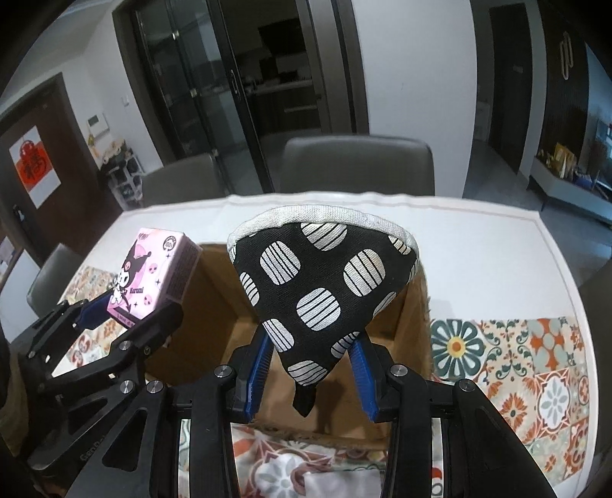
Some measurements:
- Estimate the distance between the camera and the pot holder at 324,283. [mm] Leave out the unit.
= 97
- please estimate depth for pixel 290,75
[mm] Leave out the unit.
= 2585
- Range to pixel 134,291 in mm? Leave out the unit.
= 122
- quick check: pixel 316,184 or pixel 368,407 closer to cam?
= pixel 368,407
